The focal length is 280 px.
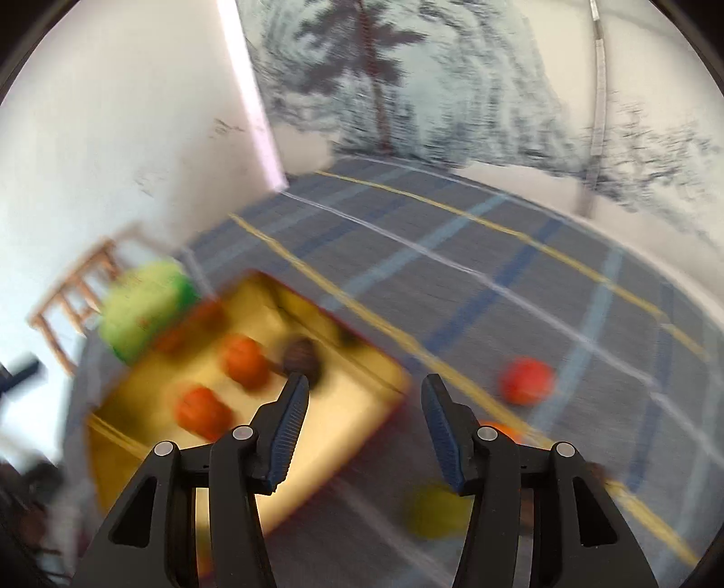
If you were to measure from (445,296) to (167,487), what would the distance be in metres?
0.249

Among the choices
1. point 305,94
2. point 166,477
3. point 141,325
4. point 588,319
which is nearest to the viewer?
point 166,477

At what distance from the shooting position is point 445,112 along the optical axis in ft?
1.556

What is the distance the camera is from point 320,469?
15.9 centimetres

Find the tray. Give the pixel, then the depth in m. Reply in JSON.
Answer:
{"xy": [376, 389], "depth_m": 0.195}

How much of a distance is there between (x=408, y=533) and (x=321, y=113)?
877mm

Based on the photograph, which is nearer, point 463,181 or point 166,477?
point 166,477

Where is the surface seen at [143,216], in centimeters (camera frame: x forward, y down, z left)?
(69.3, -30.4, 74.4)

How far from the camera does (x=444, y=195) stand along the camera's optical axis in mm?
407

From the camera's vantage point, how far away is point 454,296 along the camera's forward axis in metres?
0.252

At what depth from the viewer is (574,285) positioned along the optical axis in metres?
0.238

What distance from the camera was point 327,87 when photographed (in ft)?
1.877

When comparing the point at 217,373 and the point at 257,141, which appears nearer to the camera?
the point at 217,373

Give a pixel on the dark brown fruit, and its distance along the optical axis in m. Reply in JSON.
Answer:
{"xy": [301, 355], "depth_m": 0.195}

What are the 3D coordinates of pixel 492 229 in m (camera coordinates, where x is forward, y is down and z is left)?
(0.325, -0.100, -0.167)

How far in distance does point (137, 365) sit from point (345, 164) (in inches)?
22.65

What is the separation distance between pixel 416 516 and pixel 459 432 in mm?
88

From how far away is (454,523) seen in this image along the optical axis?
10.9cm

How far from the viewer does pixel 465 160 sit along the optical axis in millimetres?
527
